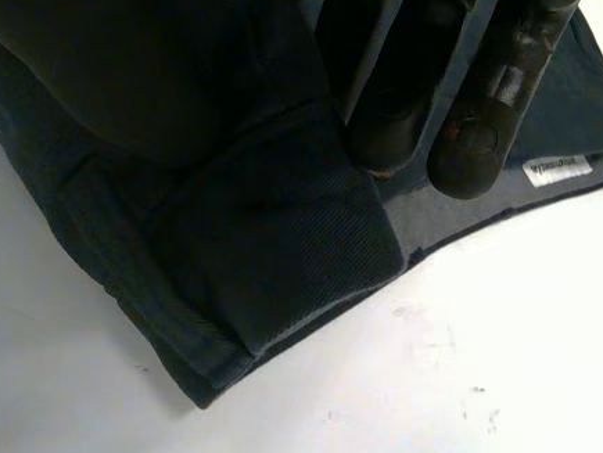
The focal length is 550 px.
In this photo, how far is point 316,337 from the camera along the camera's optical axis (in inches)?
7.00

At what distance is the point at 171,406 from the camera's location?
0.146 m

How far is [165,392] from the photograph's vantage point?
146mm

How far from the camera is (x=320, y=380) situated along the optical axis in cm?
17.4

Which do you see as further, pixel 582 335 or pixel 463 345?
pixel 582 335

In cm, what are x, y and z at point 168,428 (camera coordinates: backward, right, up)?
(-14.4, -3.4, -5.2)

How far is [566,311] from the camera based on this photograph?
26.1 centimetres

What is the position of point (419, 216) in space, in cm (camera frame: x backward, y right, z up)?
(-21.8, 4.7, 0.4)

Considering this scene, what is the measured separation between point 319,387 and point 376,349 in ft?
0.089

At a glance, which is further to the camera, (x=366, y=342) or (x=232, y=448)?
(x=366, y=342)

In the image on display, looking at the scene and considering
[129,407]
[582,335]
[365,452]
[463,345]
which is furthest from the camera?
[582,335]

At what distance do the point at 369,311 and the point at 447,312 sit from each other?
39 mm

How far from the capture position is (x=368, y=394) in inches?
7.15

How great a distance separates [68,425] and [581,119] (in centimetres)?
31.5

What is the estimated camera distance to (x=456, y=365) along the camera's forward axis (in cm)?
20.9

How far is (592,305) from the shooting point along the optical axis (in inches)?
10.84

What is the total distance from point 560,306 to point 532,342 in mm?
32

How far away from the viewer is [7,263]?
0.440ft

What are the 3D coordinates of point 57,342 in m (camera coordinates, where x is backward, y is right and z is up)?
(-0.135, -0.060, -0.028)

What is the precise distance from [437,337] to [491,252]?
0.057 metres

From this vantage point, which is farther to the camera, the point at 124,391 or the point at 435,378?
the point at 435,378

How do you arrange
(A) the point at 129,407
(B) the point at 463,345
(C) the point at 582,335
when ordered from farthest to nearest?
(C) the point at 582,335 > (B) the point at 463,345 > (A) the point at 129,407

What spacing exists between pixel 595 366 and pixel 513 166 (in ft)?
0.328
